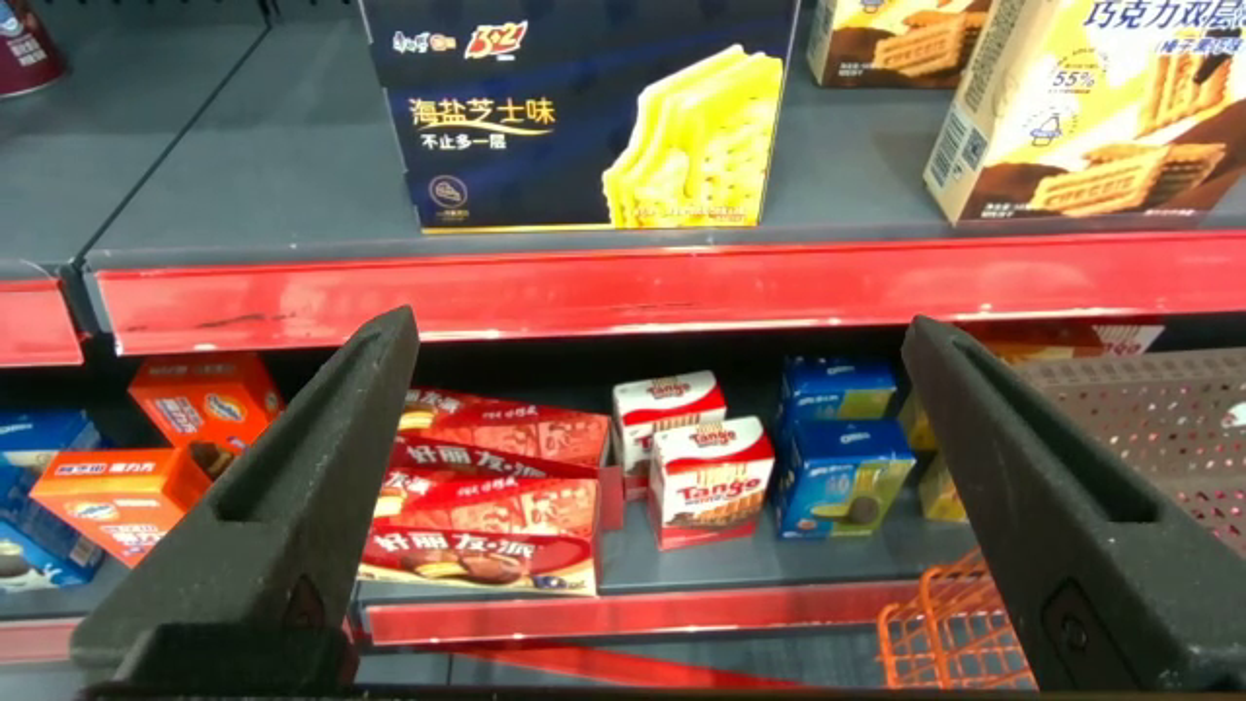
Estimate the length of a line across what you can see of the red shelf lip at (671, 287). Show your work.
Real span ≈ 4.5 cm
Edge pixels: (670, 247), (673, 331)
Apparent span = sqrt((673 - 670)^2 + (331 - 247)^2) = 84 px
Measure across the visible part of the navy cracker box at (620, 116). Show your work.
Real span ≈ 16.4 cm
Edge pixels: (394, 116), (775, 116)
Apparent span = 775 - 394 = 381 px
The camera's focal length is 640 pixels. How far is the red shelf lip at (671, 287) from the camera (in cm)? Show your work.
Depth = focal length * real span / apparent span = 640 * 4.5 / 84 = 34.3 cm
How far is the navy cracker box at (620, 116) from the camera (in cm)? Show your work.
Depth = focal length * real span / apparent span = 640 * 16.4 / 381 = 27.5 cm
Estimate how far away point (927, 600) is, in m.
0.478
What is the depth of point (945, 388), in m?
0.109
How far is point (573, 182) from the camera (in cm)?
29.4
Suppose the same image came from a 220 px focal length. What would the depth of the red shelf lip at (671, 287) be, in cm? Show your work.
Depth = focal length * real span / apparent span = 220 * 4.5 / 84 = 11.8 cm
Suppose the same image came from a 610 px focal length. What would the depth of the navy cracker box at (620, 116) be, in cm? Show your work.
Depth = focal length * real span / apparent span = 610 * 16.4 / 381 = 26.3 cm
